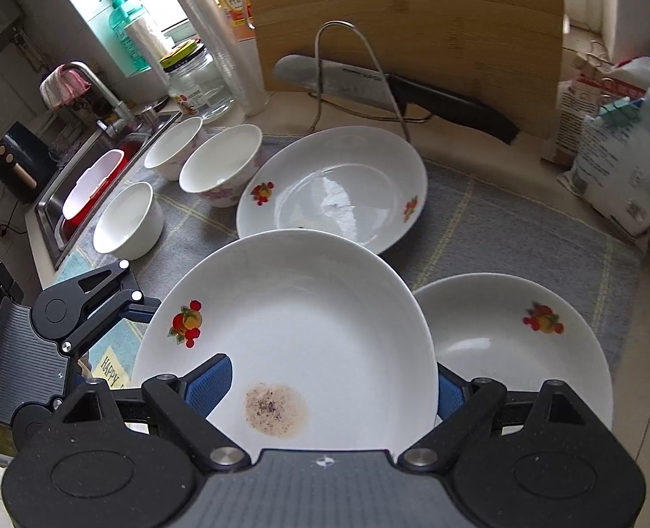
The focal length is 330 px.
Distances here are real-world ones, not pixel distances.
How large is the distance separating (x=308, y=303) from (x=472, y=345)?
0.121 meters

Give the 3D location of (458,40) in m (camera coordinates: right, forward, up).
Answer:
(0.115, 0.222, 0.199)

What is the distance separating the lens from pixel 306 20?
295mm

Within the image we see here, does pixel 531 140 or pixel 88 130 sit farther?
pixel 88 130

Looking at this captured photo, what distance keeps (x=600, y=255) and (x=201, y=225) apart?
1.388ft

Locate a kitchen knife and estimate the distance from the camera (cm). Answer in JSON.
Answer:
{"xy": [424, 97], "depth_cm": 26.3}

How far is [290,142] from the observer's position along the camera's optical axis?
0.408 meters

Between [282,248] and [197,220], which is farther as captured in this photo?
[197,220]

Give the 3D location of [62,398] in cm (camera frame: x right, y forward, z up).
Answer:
(-16.0, 13.9, -7.8)

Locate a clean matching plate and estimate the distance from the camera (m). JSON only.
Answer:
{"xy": [336, 189], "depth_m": 0.328}

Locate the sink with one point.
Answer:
[71,189]

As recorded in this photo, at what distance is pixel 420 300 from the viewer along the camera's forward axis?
21.1cm

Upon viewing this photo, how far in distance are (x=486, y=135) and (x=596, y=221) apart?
0.153 metres

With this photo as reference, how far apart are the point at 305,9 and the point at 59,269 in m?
0.605

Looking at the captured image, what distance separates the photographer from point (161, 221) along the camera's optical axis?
15.45 inches

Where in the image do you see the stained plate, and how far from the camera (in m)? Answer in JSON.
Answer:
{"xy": [301, 317], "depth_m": 0.169}

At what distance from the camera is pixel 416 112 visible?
29.7 cm

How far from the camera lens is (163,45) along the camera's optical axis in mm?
473

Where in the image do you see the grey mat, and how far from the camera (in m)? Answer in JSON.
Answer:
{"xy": [534, 246], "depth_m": 0.236}

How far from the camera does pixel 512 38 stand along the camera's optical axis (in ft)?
0.624

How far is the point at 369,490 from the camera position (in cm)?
4.6

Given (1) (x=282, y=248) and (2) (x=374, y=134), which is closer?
(1) (x=282, y=248)
